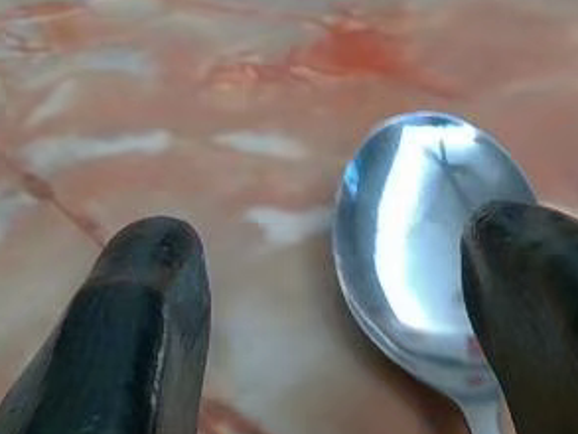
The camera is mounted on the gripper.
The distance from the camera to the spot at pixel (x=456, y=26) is 22cm.
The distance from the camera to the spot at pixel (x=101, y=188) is 18cm.
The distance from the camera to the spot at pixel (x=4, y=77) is 22cm.
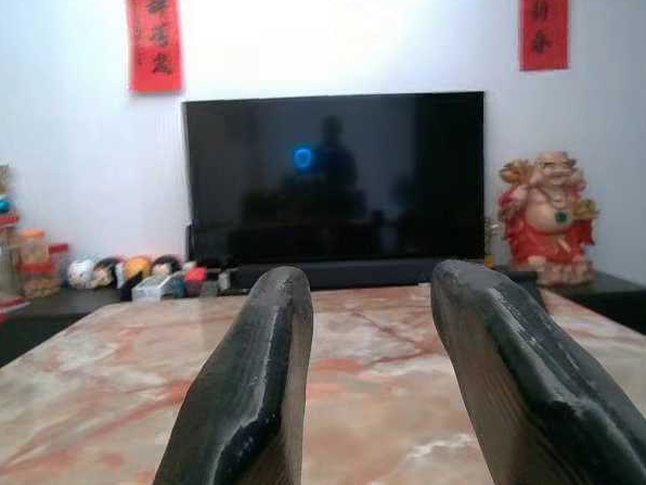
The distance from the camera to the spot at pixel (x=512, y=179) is 148cm.
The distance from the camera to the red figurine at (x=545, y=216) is 137cm.
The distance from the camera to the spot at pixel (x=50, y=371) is 57cm.
